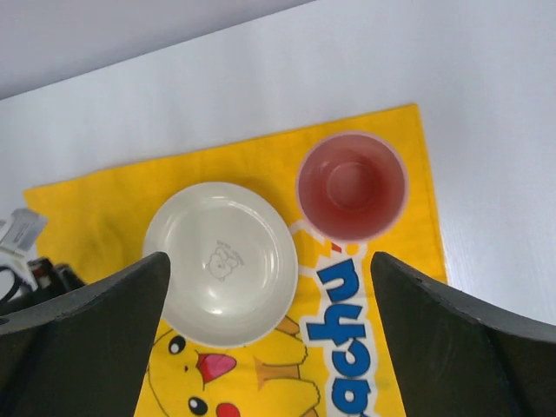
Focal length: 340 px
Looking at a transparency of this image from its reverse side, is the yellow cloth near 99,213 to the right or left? Right
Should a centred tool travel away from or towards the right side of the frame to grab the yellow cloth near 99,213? Away from
